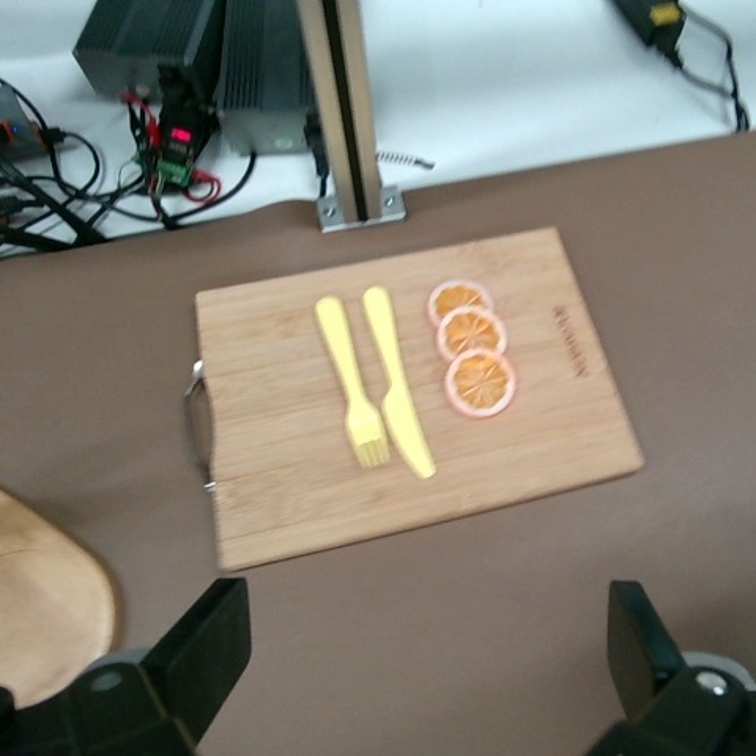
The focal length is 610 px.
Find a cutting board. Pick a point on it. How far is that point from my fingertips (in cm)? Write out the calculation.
Where the fingertips would meet: pixel (428, 615), depth ~ 16.4 cm
Cutting board: pixel (295, 495), depth ~ 46.3 cm
Forward = object depth - fingertip depth = 46.3 - 16.4 = 29.9 cm
Right of the fingertips ~ -12.0 cm
Down from the fingertips ~ 2.2 cm
Total distance = sqrt(forward**2 + right**2 + down**2) = sqrt(29.9**2 + (-12.0)**2 + 2.2**2) = 32.3 cm
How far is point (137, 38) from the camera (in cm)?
60.8
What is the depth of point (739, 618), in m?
0.457
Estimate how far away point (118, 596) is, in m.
0.442
